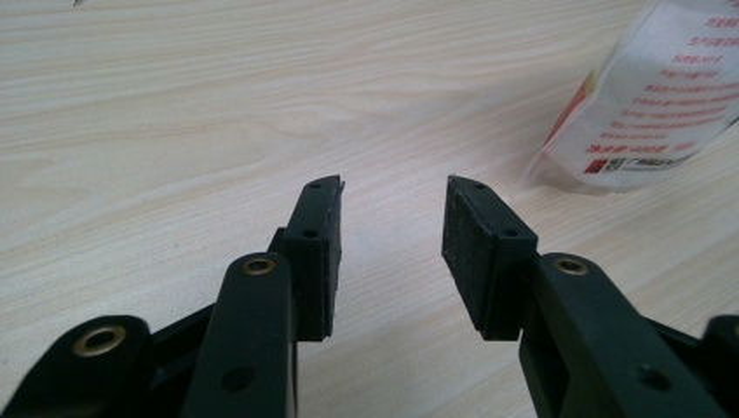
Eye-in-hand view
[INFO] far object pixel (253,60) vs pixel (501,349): pixel (253,60)
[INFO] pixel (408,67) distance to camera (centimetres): 22.8
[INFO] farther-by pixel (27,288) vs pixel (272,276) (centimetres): 5.8
